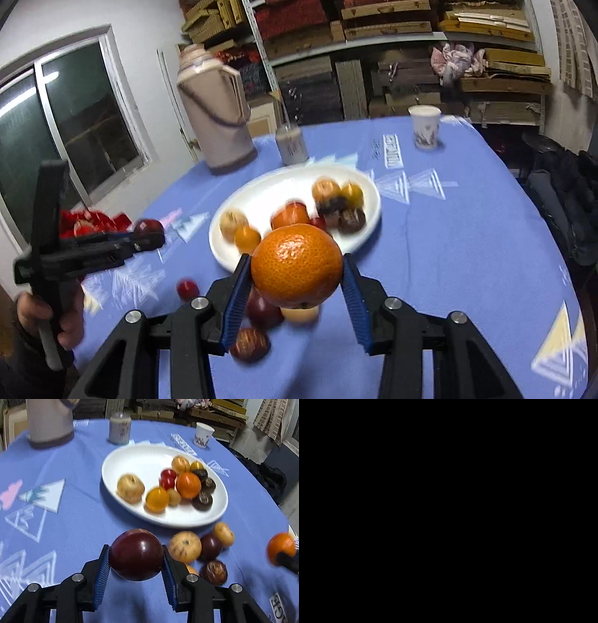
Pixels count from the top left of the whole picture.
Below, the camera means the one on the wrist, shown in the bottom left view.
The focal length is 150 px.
What depth would a depth sensor at the camera report for the paper cup at 203,434?
[1] 27 in
[2] 19 in
2
Quick check: the dark red plum at 136,554 wider than 3 in?
[1] Yes
[2] No
2
Could you tell me how far apart the paper cup at 203,434 and the pale apple at 130,488 really are?
[1] 9 in
[2] 5 in
[3] 17 in
[4] 30 in
3
If I'm looking through this camera, how far away is the jar at 119,428?
[1] 15 in
[2] 8 in
[3] 31 in
1
